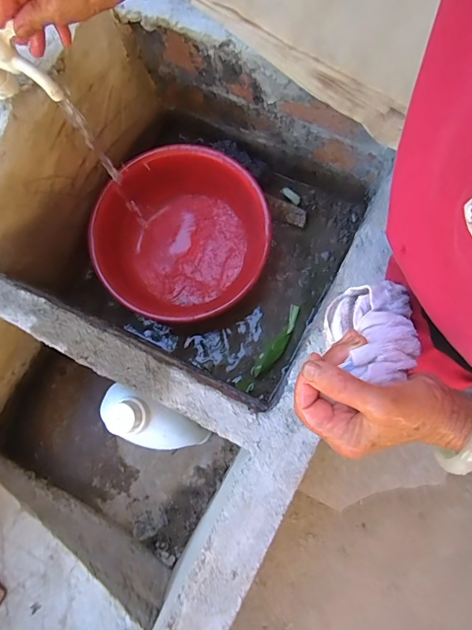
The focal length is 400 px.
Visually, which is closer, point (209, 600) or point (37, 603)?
point (209, 600)

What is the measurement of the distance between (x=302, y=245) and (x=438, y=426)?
628 mm

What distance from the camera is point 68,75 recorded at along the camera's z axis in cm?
58.9

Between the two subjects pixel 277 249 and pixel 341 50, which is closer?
pixel 341 50

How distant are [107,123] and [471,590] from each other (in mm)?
1582

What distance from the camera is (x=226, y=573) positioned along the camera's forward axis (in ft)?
1.55

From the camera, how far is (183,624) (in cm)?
47.0

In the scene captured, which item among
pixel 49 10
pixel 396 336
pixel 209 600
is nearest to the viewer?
pixel 396 336

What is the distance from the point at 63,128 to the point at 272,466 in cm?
58.7

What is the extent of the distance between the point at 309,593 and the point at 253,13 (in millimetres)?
1423

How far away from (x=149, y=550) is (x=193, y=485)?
0.14m

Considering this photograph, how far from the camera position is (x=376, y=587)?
116.6 centimetres

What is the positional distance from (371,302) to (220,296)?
1.702ft

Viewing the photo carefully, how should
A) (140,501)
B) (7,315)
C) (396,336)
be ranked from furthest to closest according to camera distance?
(140,501) → (7,315) → (396,336)

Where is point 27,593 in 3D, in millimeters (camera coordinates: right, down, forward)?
(-341, 455, 655)

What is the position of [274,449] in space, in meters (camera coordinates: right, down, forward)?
(0.048, 0.166, 0.492)

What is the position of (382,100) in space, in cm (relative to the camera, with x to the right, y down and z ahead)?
(19.4, -28.4, 52.3)

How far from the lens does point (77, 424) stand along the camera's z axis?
2.797 feet

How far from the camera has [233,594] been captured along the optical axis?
46.8 cm

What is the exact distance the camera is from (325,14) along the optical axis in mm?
554

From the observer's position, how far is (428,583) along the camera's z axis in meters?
1.18

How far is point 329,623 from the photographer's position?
114.6cm

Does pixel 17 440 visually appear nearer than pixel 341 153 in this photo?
No
